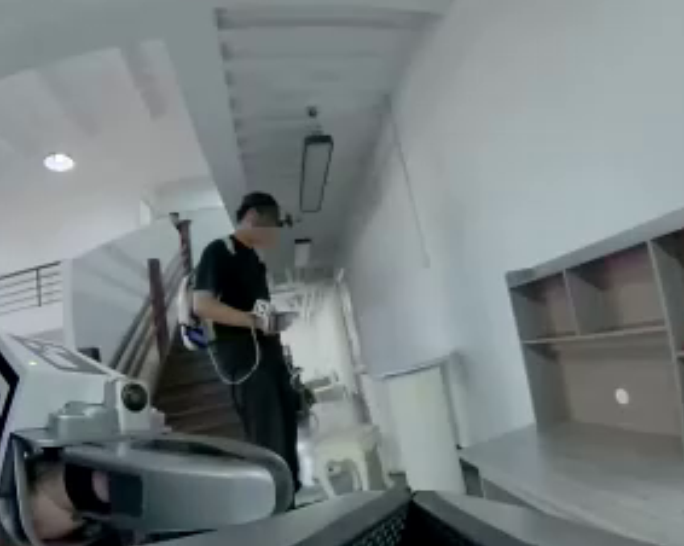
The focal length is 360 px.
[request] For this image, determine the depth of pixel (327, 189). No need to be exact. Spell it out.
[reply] three hundred seventy-three centimetres
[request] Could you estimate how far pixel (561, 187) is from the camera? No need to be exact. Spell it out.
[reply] one hundred seven centimetres
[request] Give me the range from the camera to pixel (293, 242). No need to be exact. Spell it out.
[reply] four hundred fifty-two centimetres
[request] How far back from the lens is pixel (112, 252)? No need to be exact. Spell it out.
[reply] three hundred seventy-six centimetres
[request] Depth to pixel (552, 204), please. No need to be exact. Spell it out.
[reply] one hundred thirteen centimetres
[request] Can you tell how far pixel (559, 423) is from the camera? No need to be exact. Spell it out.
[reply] one hundred eight centimetres
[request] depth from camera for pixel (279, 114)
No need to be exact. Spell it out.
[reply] two hundred sixty centimetres
